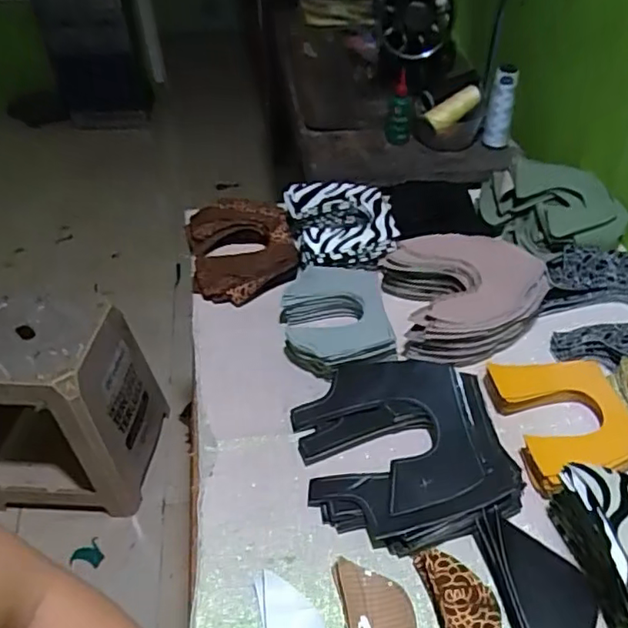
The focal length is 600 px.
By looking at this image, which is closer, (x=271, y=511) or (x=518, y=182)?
(x=271, y=511)

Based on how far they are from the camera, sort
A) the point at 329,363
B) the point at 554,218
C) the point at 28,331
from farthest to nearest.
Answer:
the point at 28,331, the point at 554,218, the point at 329,363

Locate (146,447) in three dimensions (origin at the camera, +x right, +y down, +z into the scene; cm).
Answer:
(-39.2, 31.9, 142.4)

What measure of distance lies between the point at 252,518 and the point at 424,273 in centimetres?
36.1

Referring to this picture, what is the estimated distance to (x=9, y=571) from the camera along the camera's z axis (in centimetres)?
27.9

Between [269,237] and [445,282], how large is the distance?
0.826ft

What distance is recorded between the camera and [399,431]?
0.590 m

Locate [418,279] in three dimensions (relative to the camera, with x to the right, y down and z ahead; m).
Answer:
(0.130, -0.041, 0.737)

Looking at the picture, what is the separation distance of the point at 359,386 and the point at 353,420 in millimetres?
42

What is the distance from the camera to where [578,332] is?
26.08 inches

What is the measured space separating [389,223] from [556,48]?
0.440 meters

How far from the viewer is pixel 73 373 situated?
111.6 cm

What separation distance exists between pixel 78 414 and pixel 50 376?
3.60 inches

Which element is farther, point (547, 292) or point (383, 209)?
point (383, 209)

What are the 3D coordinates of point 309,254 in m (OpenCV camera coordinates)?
(-0.003, -0.072, 0.759)

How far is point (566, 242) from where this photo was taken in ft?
2.428

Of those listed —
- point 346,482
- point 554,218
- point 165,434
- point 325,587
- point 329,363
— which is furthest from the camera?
point 165,434

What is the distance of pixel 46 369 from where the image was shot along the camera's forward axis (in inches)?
45.52

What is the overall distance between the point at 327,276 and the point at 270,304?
81 mm

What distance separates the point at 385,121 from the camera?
1065mm

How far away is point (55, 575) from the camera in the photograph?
29.8cm

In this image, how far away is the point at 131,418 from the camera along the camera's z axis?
4.360 feet

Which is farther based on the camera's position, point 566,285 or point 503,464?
point 566,285
